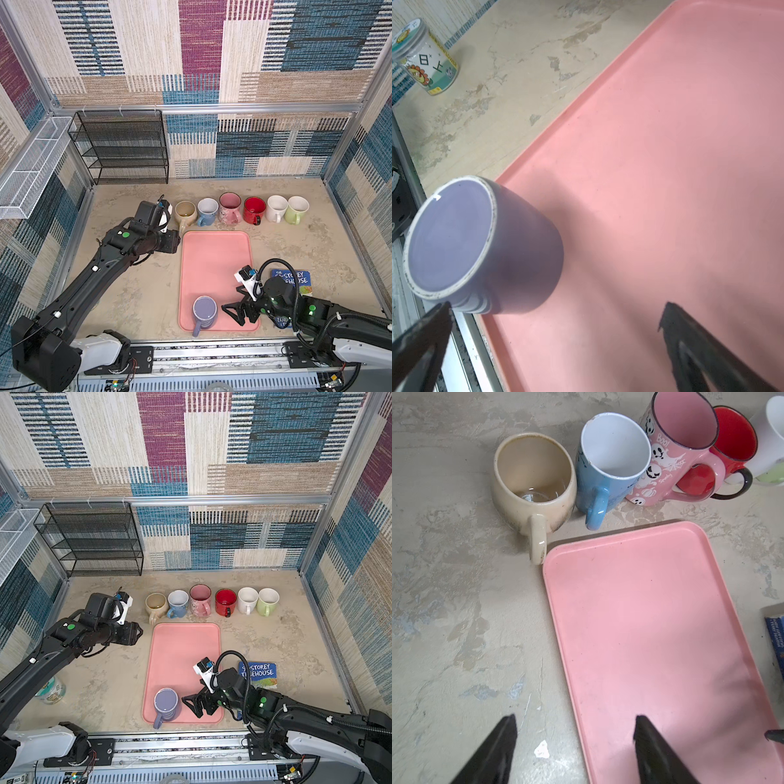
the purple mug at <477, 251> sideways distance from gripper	4.4 cm to the left
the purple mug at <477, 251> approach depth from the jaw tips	3.8 cm
